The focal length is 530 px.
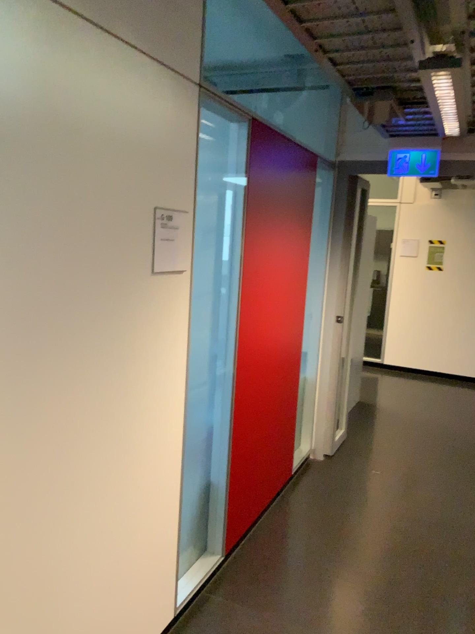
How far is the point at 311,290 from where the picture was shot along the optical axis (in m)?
3.69

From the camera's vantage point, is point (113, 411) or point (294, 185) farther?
point (294, 185)

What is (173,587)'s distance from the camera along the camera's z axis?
2090mm

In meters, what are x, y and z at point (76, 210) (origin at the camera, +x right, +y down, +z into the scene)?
(-0.41, -0.26, 1.37)

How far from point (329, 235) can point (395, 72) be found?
1735 mm

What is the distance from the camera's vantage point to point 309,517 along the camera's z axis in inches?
123

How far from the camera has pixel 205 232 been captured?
2.36 meters

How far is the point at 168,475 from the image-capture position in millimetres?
2000

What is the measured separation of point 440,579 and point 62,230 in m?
2.48

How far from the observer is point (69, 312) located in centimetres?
138

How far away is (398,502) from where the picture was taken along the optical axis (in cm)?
336

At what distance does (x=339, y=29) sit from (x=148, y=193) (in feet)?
2.73

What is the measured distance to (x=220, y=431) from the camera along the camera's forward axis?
259 centimetres

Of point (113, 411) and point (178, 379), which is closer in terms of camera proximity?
point (113, 411)

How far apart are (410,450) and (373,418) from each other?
692 millimetres

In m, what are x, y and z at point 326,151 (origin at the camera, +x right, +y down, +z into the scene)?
(0.63, -1.11, 3.69)

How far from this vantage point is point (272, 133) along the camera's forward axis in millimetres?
2680

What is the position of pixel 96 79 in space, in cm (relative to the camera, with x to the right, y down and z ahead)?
(-37, -60, 139)

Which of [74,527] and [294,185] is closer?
[74,527]

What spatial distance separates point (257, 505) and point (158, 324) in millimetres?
1623

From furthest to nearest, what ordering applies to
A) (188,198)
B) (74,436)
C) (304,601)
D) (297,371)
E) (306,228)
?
(297,371), (306,228), (304,601), (188,198), (74,436)

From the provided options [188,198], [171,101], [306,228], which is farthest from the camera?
[306,228]

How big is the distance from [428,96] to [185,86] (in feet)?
3.96
